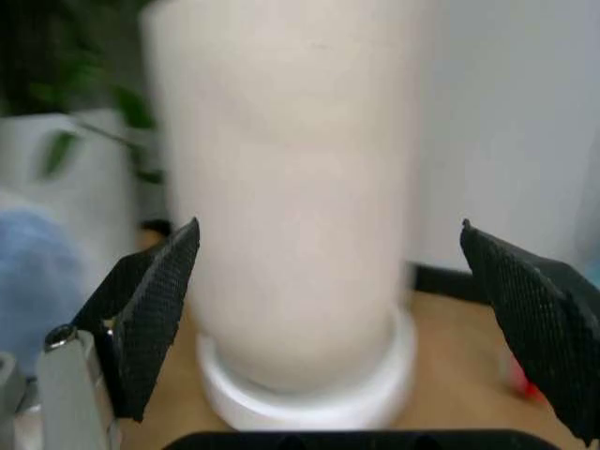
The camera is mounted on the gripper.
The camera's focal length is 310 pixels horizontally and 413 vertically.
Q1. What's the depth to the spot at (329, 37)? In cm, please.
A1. About 32.1 centimetres.

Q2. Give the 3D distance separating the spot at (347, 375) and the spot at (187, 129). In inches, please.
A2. Straight line: 13.9 inches.

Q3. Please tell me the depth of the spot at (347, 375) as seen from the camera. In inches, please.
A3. That's 18.6 inches.

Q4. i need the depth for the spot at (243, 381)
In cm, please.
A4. Approximately 47.4 centimetres.

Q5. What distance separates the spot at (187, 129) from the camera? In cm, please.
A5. It's roughly 35.7 centimetres from the lens.

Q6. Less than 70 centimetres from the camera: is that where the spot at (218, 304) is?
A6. yes

